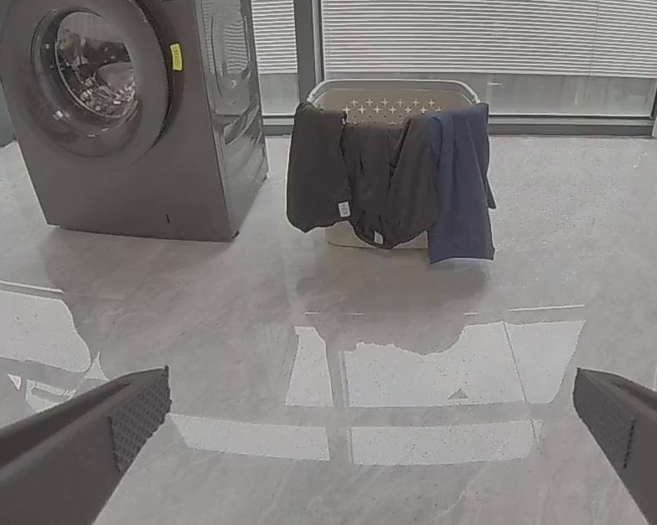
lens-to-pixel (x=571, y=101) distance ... 152.9 centimetres
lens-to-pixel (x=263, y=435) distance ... 70.5 centimetres
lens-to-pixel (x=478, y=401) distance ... 72.1 centimetres
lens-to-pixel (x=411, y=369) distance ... 78.5 centimetres
